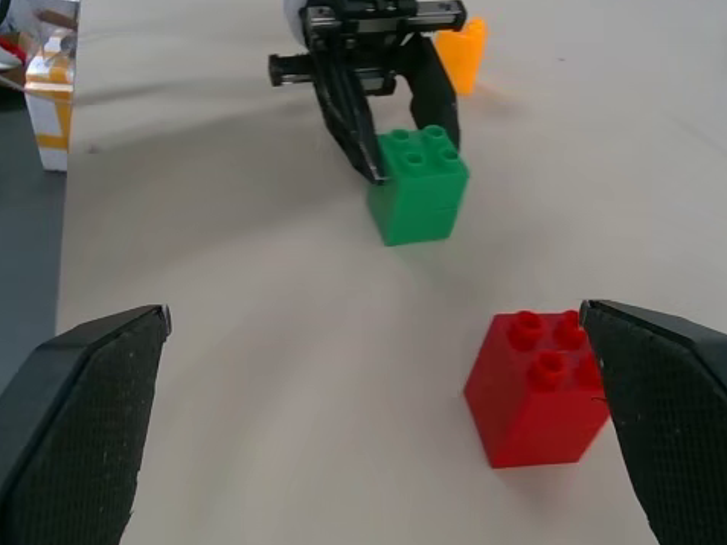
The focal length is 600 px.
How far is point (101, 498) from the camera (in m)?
0.073
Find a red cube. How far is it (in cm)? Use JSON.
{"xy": [537, 384], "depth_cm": 16.4}
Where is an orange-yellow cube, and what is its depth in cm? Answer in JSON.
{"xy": [465, 54], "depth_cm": 37.4}
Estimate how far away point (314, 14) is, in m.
0.276
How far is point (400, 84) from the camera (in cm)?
38.2
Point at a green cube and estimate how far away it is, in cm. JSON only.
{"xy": [418, 184], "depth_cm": 24.3}
